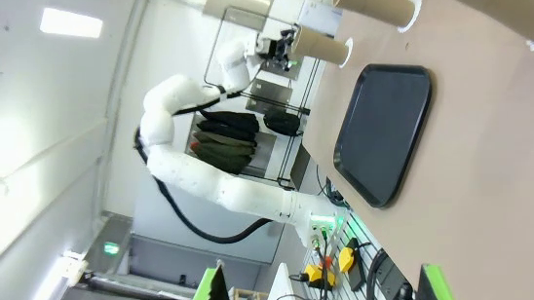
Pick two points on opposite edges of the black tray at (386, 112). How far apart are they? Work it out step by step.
Physical size ≈ 26.3 cm
Edge pixels: (360, 193), (402, 65)
Apparent size = √((402 - 360)² + (193 - 65)²) = 135 px
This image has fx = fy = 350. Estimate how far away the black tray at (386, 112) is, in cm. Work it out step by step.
Distance = focal length · physical size / apparent size = 350 · 26.3 / 135 = 68.2 cm
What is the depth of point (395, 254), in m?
0.544
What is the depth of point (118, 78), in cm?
356.7
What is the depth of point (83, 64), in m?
2.641
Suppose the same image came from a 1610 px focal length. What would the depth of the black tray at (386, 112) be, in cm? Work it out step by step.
Distance = focal length · physical size / apparent size = 1610 · 26.3 / 135 = 313.7 cm
